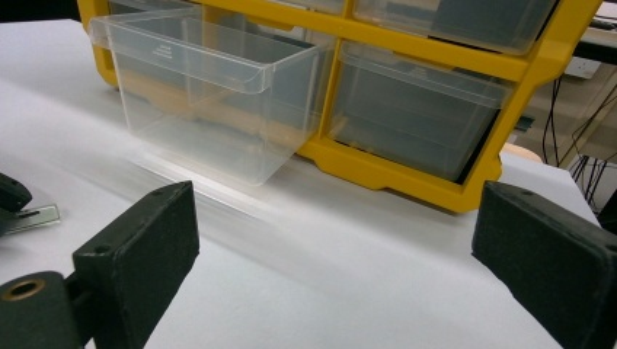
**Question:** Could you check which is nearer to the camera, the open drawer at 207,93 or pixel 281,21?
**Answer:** Out of the open drawer at 207,93 and pixel 281,21, closest to the camera is the open drawer at 207,93.

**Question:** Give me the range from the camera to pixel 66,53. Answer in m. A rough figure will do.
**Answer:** Measured from the camera, pixel 66,53 is 0.42m away.

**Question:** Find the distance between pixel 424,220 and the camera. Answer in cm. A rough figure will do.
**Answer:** In camera coordinates, pixel 424,220 has a depth of 24cm.

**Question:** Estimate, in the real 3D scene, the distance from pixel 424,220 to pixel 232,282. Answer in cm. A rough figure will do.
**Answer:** Measured in 3D, the distance from pixel 424,220 to pixel 232,282 is 15cm.

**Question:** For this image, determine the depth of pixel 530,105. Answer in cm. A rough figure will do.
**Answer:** The depth of pixel 530,105 is 116cm.

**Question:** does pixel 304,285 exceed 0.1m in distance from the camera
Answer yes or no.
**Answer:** Yes.

